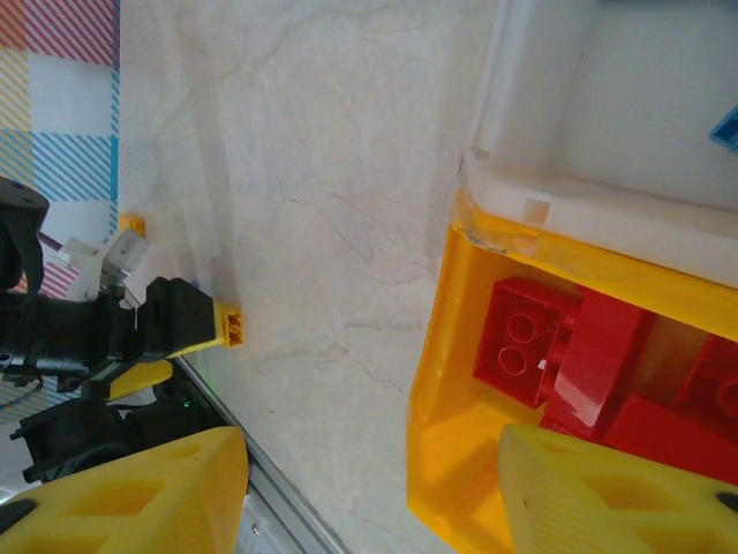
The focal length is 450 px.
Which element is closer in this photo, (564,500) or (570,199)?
(564,500)

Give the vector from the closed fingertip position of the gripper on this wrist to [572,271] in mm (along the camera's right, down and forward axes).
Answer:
(54, -37, 27)

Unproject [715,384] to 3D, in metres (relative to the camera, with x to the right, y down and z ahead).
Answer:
(0.113, 0.034, 0.145)

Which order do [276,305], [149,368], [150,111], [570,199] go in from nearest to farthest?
[570,199]
[276,305]
[149,368]
[150,111]

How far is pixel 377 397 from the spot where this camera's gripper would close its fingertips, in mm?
207

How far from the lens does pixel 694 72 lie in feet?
0.517

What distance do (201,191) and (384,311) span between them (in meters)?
0.237

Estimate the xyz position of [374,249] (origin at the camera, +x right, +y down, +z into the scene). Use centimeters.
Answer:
(0.6, -1.8, 27.9)

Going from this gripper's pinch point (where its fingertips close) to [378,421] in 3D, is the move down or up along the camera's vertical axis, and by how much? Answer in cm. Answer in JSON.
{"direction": "down", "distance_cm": 5.9}

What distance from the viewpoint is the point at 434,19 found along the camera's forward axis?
0.747 feet

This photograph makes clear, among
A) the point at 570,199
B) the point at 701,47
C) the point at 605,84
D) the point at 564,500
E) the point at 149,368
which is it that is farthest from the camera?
the point at 149,368

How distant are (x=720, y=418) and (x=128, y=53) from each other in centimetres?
58.4

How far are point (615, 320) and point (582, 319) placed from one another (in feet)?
0.035

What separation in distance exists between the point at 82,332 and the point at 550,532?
1.141 ft

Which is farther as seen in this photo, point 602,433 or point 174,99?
point 174,99

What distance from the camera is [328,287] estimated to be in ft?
1.031

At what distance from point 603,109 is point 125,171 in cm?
53.4

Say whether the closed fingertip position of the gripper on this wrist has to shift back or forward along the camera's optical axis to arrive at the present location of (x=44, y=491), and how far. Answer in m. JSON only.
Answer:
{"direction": "back", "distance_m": 0.027}

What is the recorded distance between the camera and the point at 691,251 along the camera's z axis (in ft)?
0.336

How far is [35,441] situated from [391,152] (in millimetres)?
374

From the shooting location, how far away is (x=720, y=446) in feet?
0.445

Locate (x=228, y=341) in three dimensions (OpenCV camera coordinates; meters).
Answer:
(-0.114, 0.053, 0.382)

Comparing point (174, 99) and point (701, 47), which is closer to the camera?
point (701, 47)

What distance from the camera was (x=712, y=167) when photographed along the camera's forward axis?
0.158m

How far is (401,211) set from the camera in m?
0.260

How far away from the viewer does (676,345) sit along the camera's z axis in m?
0.163

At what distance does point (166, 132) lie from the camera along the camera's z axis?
0.451 meters
